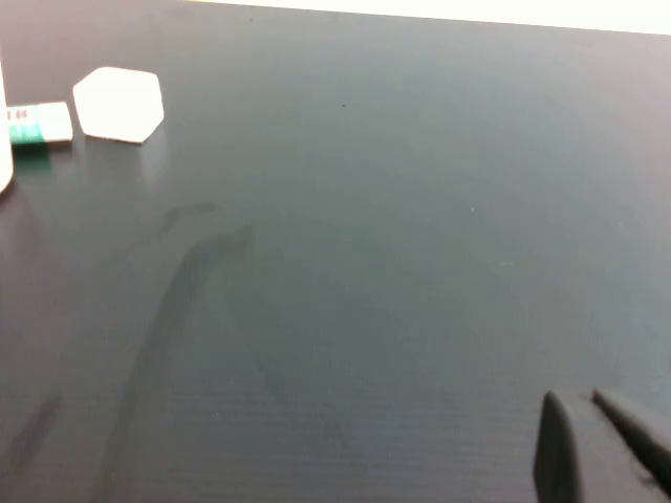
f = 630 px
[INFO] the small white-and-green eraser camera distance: 36cm
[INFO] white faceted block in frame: True
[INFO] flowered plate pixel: Not in view
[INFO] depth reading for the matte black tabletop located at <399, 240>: 32cm
